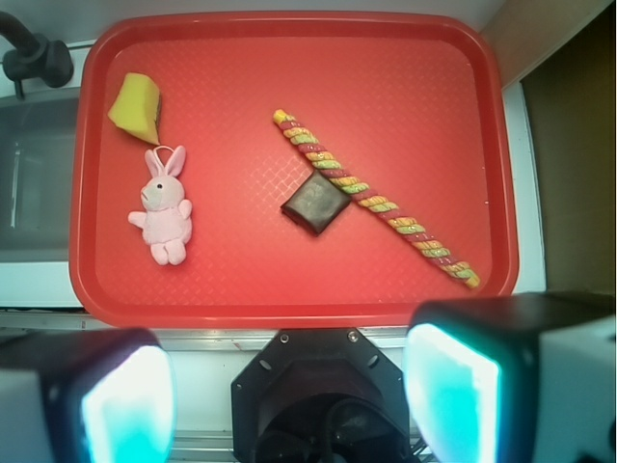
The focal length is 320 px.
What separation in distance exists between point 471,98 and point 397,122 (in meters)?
0.087

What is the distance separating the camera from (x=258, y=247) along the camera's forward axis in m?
0.306

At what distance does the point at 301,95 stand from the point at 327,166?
0.081 metres

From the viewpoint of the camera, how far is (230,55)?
0.318 meters

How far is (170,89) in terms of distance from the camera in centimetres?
31.6

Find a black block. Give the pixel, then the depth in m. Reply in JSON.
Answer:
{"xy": [314, 203], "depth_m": 0.286}

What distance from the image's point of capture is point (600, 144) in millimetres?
239

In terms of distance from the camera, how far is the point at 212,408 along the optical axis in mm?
300

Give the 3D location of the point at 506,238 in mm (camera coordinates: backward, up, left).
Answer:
(-296, -3, -205)

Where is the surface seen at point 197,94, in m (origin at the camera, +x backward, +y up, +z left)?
(-0.315, 0.143, 0.097)

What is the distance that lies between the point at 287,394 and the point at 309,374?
0.087ft

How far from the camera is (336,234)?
30.7 centimetres

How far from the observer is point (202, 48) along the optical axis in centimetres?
31.9

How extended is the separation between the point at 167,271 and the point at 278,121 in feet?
0.592

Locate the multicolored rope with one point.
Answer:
(386,206)

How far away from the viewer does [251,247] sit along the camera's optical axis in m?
0.306
